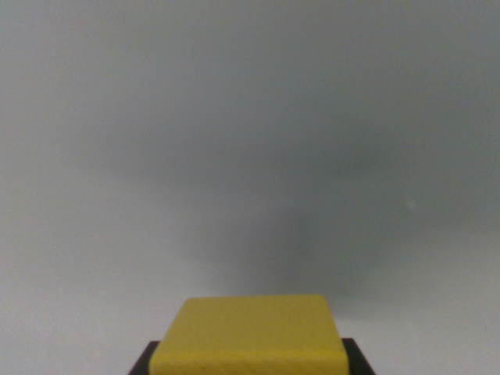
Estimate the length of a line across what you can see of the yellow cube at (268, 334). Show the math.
Actual size ≈ 4.3 cm
Endpoints: (166, 334), (338, 334)
Apparent size = 338 - 166 = 172 px
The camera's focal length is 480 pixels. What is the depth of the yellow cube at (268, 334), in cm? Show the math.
Depth = focal length * actual size / apparent size = 480 * 4.3 / 172 = 12.0 cm
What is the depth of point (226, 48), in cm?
18.7
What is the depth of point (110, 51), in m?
0.190
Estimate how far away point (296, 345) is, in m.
0.114
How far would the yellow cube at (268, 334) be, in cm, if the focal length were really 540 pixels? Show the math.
Depth = focal length * actual size / apparent size = 540 * 4.3 / 172 = 13.5 cm
